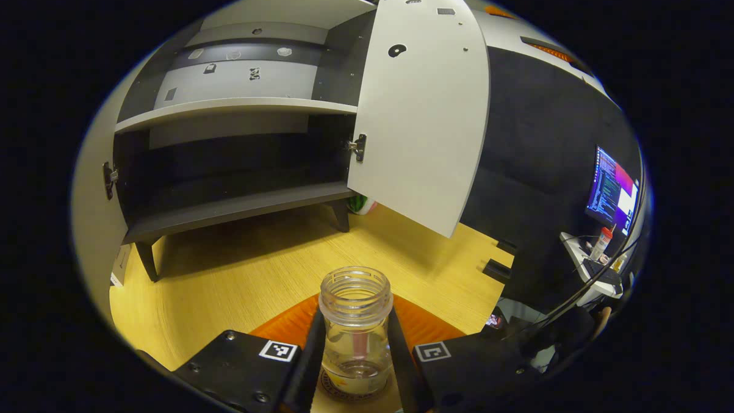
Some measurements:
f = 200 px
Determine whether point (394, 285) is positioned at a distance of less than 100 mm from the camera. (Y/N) N
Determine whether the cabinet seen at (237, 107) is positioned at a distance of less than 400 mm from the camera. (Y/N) Y
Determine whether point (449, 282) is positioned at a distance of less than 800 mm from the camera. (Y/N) Y
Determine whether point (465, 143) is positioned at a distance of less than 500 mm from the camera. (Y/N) Y
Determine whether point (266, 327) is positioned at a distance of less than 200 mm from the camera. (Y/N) Y
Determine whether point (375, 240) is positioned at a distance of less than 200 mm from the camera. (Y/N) N
